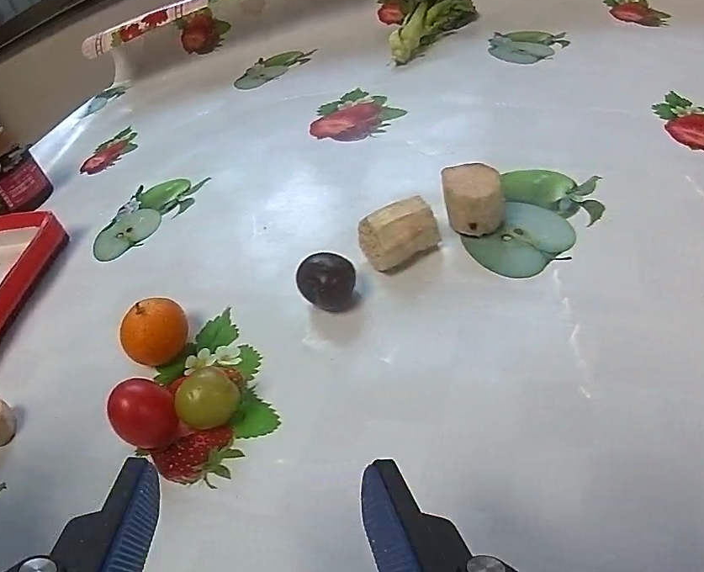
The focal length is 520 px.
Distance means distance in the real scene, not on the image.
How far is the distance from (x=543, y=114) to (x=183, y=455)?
1.030 ft

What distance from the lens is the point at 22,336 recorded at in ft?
0.979

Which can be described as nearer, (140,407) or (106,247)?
(140,407)

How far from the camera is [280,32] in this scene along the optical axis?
58.5cm

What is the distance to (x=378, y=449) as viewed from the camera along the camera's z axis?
19.2 cm

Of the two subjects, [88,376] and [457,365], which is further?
[88,376]

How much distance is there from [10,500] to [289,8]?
0.594 metres

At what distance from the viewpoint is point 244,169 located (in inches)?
14.59

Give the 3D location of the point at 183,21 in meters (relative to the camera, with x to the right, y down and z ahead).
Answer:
(-0.207, -0.360, 0.603)

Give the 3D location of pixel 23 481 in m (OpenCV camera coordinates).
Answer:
(-0.165, 0.099, 0.211)

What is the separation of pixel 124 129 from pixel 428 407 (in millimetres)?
485

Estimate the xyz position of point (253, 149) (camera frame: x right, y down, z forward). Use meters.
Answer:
(-0.074, -0.108, 0.390)

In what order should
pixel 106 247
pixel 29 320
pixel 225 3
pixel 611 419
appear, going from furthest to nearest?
pixel 225 3 → pixel 106 247 → pixel 29 320 → pixel 611 419

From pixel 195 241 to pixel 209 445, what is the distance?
15.3 centimetres

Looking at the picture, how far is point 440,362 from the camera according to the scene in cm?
21.5

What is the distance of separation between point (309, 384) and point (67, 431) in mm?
131

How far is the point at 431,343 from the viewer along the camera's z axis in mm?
222

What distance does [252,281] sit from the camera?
0.277 meters

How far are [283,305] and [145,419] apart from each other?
3.56 inches

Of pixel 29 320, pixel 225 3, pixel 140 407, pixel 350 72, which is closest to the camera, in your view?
pixel 140 407

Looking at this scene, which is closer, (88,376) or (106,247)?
(88,376)

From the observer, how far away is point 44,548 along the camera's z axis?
18.1 centimetres

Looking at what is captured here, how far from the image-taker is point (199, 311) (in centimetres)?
27.0
